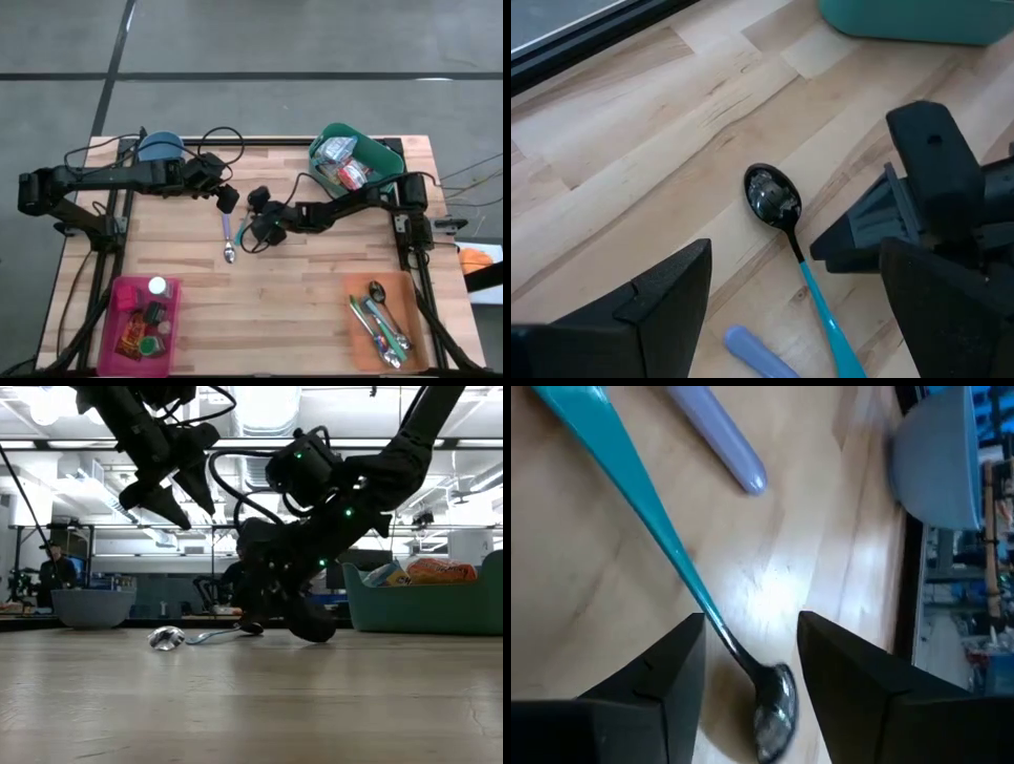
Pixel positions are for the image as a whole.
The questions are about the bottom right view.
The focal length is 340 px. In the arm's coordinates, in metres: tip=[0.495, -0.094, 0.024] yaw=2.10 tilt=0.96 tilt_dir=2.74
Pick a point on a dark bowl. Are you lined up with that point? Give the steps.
Dark bowl: pixel (773, 707)
Going straight down, the gripper lands at: (688, 631)
Offset right in the image: about 0.037 m
Offset up in the image: about -0.032 m
Image right, in the arm's axes = (cos(yaw), sin(yaw)) = (cos(2.10), sin(2.10)) = (-0.505, 0.863)
Image up, in the arm's axes = (-sin(yaw), cos(yaw)) = (-0.863, -0.505)
Move = offset right * image right + offset up * image up = 0.037 * (-0.505, 0.863) + (-0.032) * (-0.863, -0.505) = (0.009, 0.048) m
Target = tip + move = (0.495, -0.094) + (0.009, 0.048) = (0.504, -0.046) m
Distance to move = sqrt(0.009^2 + 0.048^2) = 0.049 m
Lined up (within 0.02 m)? 0.049 >= 0.02, so no
